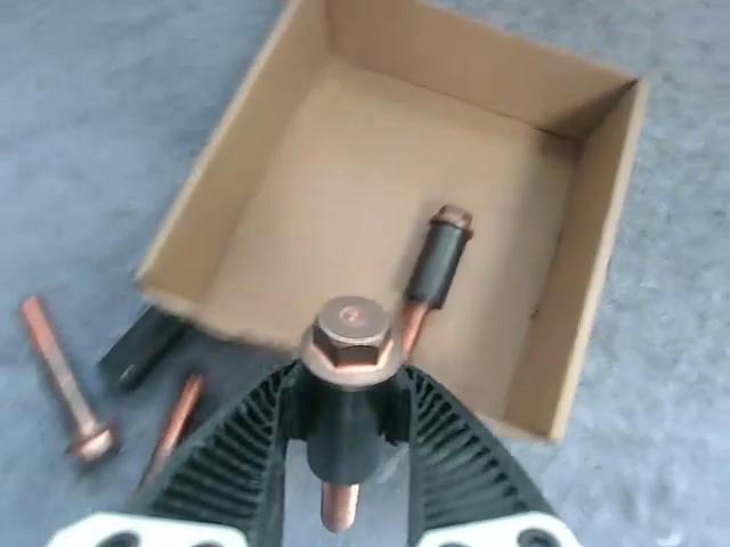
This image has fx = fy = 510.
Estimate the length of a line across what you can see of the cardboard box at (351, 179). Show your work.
Physical size ≈ 15.2 cm
Endpoints: (213, 135), (607, 261)
Size in pixels = √((607 - 213)² + (261 - 135)²) = 414 px
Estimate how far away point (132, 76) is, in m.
0.26
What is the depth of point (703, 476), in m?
0.22
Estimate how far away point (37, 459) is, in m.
0.20
